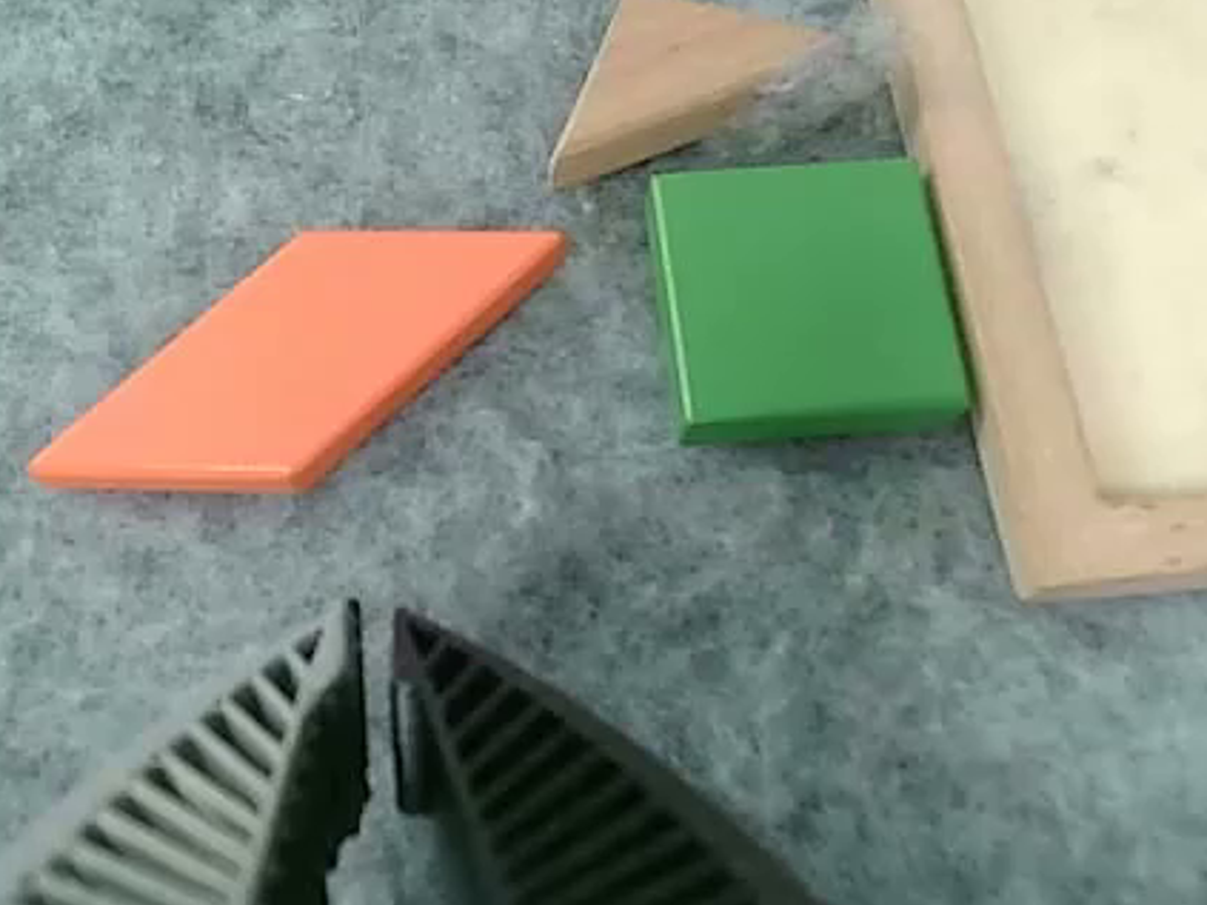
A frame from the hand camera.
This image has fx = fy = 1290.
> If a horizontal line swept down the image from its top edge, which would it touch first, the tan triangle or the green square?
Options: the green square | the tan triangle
the tan triangle
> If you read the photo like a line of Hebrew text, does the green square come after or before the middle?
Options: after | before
before
